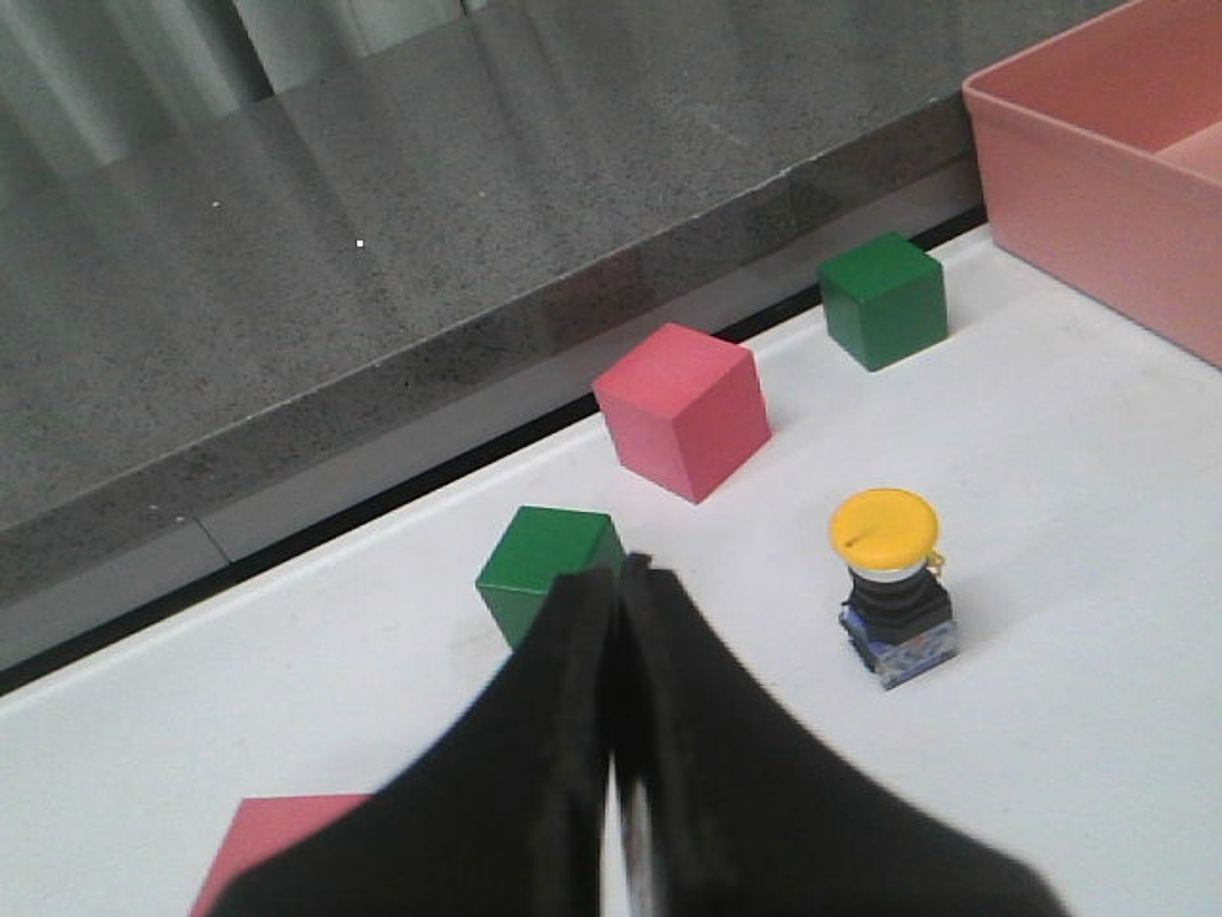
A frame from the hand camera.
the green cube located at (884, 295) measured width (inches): 3
